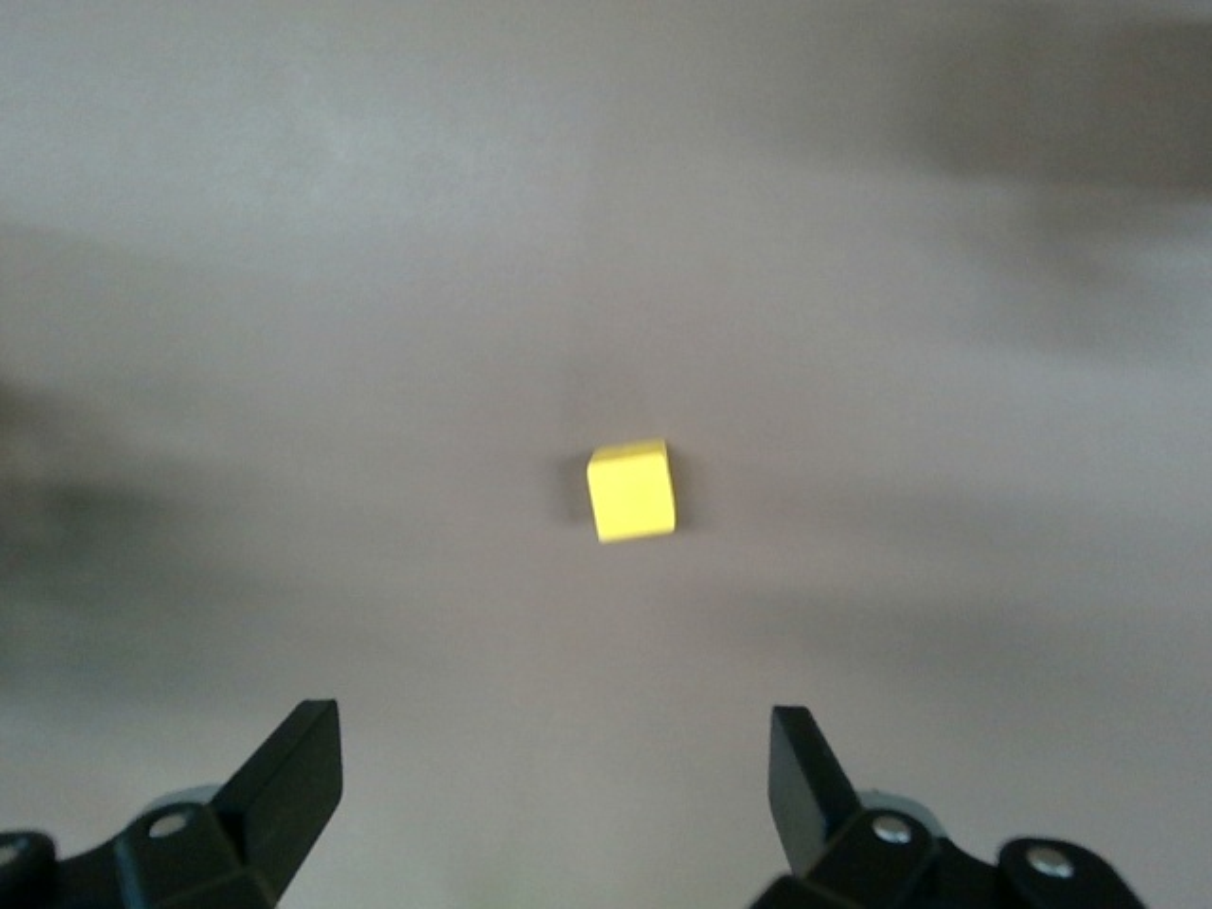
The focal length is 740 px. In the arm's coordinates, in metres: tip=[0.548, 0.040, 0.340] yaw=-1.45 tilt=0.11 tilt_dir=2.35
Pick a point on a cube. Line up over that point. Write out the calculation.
Cube: at (631, 493)
Going straight down, the gripper lands at: (630, 467)
Offset right in the picture ≈ 0.001 m
Offset up in the picture ≈ -0.015 m
Picture right, in the arm's axes = (cos(yaw), sin(yaw)) = (cos(-1.45), sin(-1.45)) = (0.121, -0.993)
Picture up, in the arm's axes = (-sin(yaw), cos(yaw)) = (0.993, 0.121)
Move = offset right × picture right + offset up × picture up = 0.001 × (0.121, -0.993) + (-0.015) × (0.993, 0.121) = (-0.015, -0.003) m
Goal = tip + move = (0.548, 0.040) + (-0.015, -0.003) = (0.533, 0.037) m
Length of the move = √((-0.015)² + (-0.003)²) = 0.015 m
Already lined up (within 0.02 m)? 0.015 < 0.02, so yes
